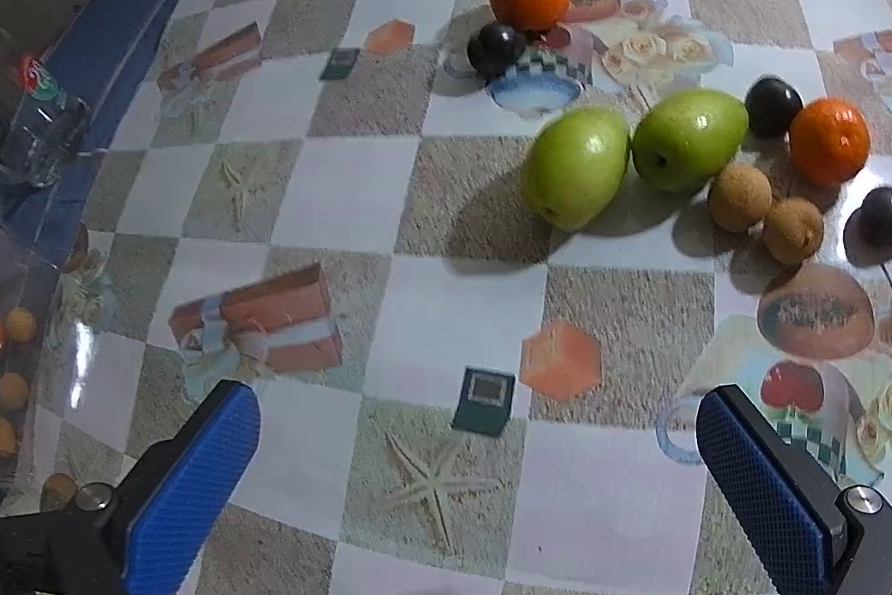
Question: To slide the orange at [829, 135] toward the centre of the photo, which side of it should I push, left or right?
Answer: Right.

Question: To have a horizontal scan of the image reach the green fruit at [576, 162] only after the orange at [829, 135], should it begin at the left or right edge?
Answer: Right.

